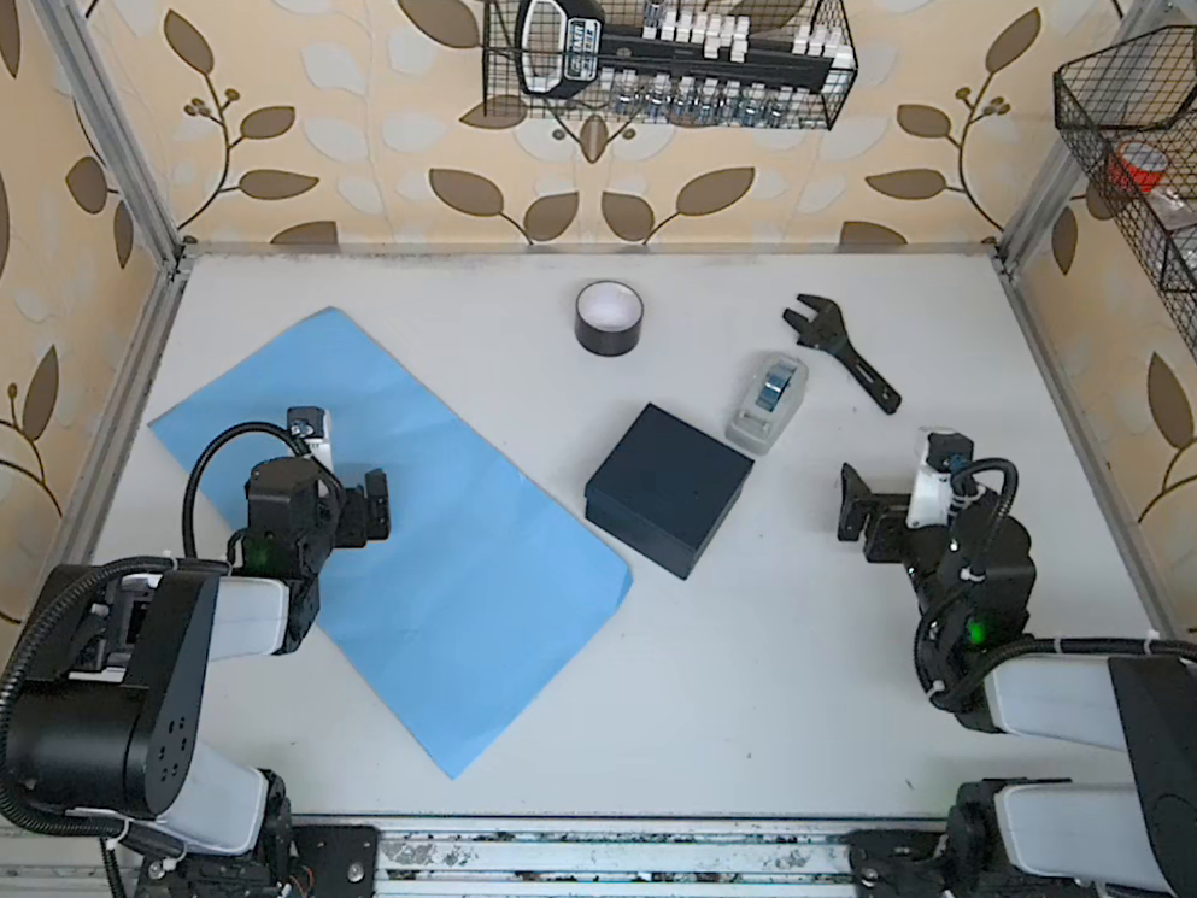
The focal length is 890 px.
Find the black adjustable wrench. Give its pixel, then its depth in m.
(826, 329), 1.127 m
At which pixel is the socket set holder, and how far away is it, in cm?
(680, 66), 85.8 cm
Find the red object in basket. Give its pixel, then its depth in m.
(1132, 170), 0.815 m
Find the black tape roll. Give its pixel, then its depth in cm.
(608, 312), 114.5 cm
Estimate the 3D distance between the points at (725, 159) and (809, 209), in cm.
15.0
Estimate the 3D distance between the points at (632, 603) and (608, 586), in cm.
3.0
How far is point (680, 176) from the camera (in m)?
1.169
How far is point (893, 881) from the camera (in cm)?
74.1
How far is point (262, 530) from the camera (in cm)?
73.8
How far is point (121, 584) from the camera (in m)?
0.527
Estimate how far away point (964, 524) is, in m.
0.709
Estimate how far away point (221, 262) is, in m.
1.228
